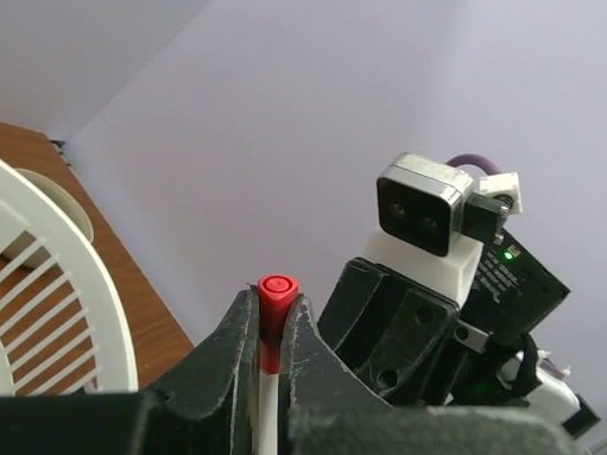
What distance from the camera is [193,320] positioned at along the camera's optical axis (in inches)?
35.09

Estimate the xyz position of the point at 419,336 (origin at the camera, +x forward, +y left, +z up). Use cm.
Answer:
(20.6, -5.2, -4.9)

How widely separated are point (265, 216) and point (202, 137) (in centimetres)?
20.0

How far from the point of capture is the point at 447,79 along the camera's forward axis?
78.4 cm

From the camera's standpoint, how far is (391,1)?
2.644ft

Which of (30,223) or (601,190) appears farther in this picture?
(601,190)

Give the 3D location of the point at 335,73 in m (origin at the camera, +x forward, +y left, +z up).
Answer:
(0.830, -0.057, 0.276)

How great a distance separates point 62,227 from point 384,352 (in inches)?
14.81

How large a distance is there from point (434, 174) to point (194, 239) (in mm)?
730

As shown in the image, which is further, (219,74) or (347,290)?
(219,74)

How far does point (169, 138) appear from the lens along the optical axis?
907 mm

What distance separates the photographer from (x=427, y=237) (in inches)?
8.92

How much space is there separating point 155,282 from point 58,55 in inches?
17.08

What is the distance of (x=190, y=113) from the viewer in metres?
0.897

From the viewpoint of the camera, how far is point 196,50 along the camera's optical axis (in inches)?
35.18

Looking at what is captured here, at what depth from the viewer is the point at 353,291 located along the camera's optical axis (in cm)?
22.7

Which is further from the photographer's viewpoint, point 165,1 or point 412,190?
point 165,1

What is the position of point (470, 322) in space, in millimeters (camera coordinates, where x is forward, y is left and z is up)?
(278, -101, -57)

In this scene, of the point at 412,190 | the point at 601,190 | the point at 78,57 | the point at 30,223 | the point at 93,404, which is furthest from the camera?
the point at 78,57

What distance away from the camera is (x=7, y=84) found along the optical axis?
73.4 centimetres

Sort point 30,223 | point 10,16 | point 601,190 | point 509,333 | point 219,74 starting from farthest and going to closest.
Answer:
point 219,74
point 601,190
point 10,16
point 30,223
point 509,333

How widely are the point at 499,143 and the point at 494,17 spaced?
0.689ft

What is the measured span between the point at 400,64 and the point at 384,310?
670 millimetres
